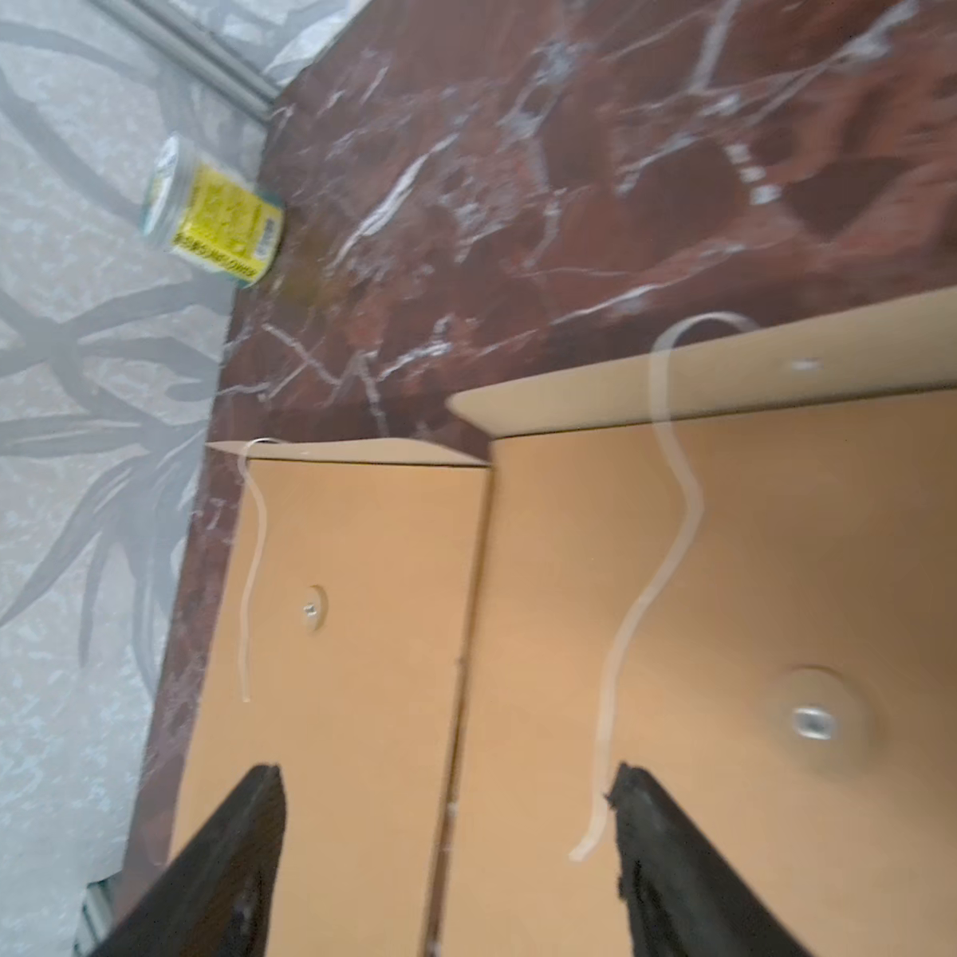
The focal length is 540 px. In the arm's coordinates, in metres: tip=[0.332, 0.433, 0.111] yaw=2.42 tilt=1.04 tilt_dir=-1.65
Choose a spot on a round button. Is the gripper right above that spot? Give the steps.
Round button: at (815, 722)
Where the gripper would land: (680, 738)
Offset right in the picture: about 0.035 m
Offset up in the picture: about 0.006 m
Picture right, in the arm's axes = (cos(yaw), sin(yaw)) = (cos(2.42), sin(2.42)) = (-0.751, 0.661)
Picture up, in the arm's axes = (-sin(yaw), cos(yaw)) = (-0.661, -0.751)
Move = offset right * picture right + offset up * picture up = 0.035 * (-0.751, 0.661) + 0.006 * (-0.661, -0.751) = (-0.030, 0.019) m
New position = tip + move = (0.332, 0.433) + (-0.030, 0.019) = (0.302, 0.452) m
Distance to move = sqrt((-0.030)^2 + 0.019^2) = 0.036 m
Lined up (within 0.02 m)? 0.036 >= 0.02, so no
